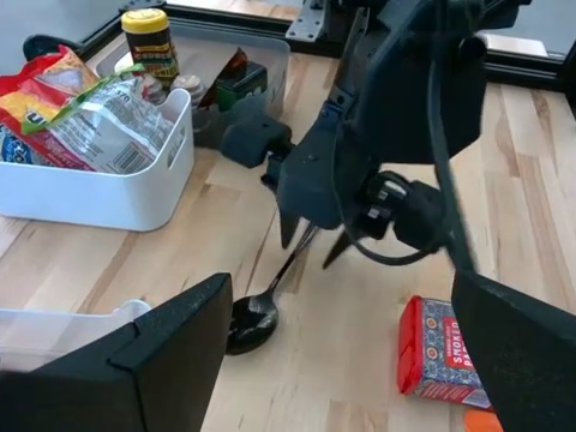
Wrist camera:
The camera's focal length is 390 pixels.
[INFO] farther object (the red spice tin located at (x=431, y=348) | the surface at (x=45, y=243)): the surface at (x=45, y=243)
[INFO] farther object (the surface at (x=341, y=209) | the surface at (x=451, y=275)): the surface at (x=451, y=275)
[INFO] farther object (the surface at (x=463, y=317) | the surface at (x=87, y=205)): the surface at (x=87, y=205)
